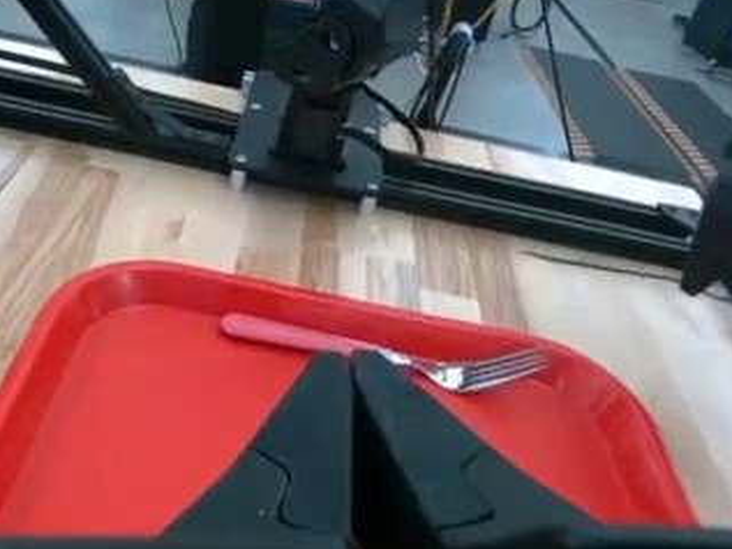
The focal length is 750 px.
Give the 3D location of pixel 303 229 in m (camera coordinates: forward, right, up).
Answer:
(0.569, -0.049, 0.034)

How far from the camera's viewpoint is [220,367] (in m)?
0.42

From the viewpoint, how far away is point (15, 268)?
0.44 meters

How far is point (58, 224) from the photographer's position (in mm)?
491

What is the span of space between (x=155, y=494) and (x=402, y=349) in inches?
7.59

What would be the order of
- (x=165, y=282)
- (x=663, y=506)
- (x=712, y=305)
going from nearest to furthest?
(x=663, y=506)
(x=165, y=282)
(x=712, y=305)

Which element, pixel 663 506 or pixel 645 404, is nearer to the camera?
pixel 663 506

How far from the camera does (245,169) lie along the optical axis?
0.58 m

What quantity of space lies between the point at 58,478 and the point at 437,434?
0.999 feet

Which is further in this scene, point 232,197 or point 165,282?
point 232,197

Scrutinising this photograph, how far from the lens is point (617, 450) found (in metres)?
0.45

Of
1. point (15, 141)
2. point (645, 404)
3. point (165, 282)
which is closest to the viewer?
point (165, 282)

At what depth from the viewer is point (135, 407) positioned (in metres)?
0.38

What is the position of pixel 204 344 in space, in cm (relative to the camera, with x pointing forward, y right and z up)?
(43.3, -9.6, -4.1)

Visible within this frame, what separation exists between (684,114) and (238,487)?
400.3cm

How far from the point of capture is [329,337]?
464mm

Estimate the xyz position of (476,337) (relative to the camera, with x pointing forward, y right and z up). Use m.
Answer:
(0.487, 0.067, -0.040)

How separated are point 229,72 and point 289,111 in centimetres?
46.9

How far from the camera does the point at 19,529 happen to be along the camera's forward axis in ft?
1.00

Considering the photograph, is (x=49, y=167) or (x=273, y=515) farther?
(x=49, y=167)

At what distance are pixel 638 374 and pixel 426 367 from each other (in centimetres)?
15.4

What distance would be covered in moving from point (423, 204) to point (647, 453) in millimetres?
267

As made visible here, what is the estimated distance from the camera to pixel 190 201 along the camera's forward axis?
22.00 inches
